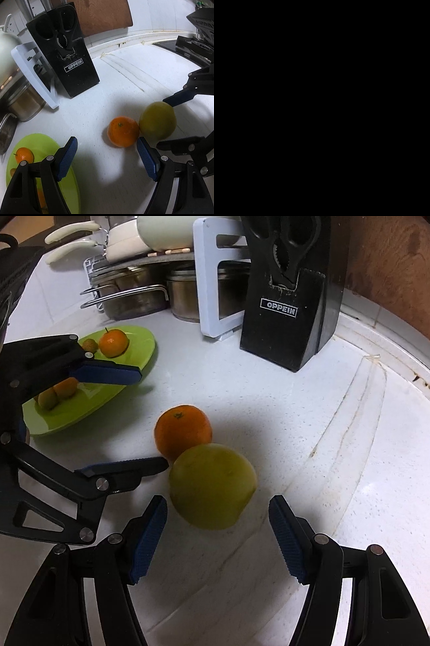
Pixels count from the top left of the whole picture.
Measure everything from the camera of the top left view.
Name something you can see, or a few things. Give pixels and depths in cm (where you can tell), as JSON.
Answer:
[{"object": "black OPPEIN knife block", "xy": [72, 65], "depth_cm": 18.7}, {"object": "wooden board", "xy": [101, 14]}, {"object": "larger yellow-green citrus", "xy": [157, 120], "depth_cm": 10.1}, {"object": "green plate", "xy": [69, 186], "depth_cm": 9.6}, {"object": "white stand", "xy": [34, 77], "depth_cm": 13.7}]

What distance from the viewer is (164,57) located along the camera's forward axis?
0.884 ft

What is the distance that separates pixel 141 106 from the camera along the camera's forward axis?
0.552 ft

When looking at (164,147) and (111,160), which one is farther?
(111,160)

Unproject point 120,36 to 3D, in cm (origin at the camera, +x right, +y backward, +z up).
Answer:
(5.6, -35.4, 29.9)

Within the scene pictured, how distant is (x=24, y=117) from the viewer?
21.4cm

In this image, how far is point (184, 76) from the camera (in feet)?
0.634

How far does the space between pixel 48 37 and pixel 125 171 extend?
237mm

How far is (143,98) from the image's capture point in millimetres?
179

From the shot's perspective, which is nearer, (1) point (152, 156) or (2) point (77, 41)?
(1) point (152, 156)

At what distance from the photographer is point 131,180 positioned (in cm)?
10.0

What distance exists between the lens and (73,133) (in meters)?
0.167

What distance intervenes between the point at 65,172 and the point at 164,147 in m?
0.109

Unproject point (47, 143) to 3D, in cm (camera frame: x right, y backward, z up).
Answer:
(-10.2, -14.4, -6.2)

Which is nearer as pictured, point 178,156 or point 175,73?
point 178,156

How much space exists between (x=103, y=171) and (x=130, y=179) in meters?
0.039

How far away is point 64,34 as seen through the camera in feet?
0.430

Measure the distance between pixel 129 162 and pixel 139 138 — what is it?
3.9cm
